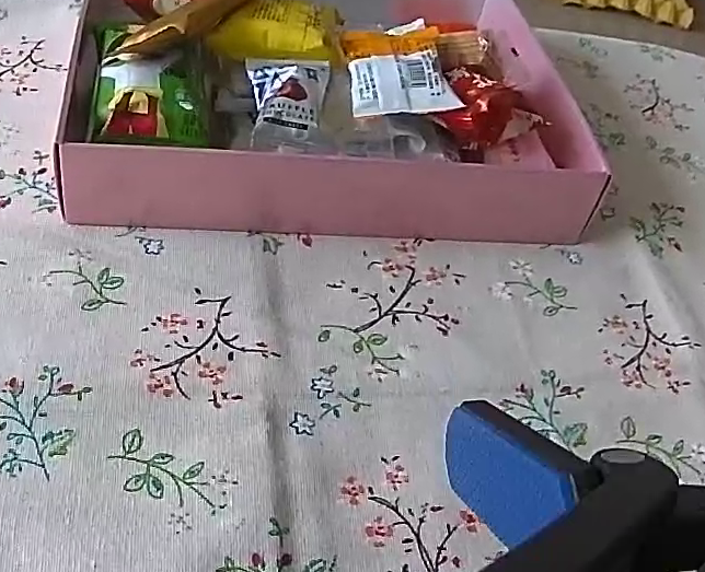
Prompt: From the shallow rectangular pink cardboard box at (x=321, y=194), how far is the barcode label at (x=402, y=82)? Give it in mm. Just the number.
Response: 61

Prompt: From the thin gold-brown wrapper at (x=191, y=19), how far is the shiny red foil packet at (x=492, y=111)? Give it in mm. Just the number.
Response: 144

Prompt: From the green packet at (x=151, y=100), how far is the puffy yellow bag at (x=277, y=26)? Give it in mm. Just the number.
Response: 74

